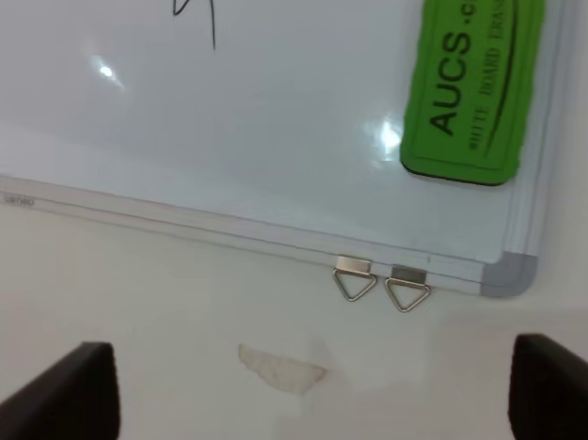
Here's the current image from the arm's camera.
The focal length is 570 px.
Judging by eye, pixel (9, 209) is fifteen inches from the camera.
From where the picture was taken, pixel (172, 94) is about fourteen inches away.
Pixel (471, 227) lies at roughly twelve inches from the camera.
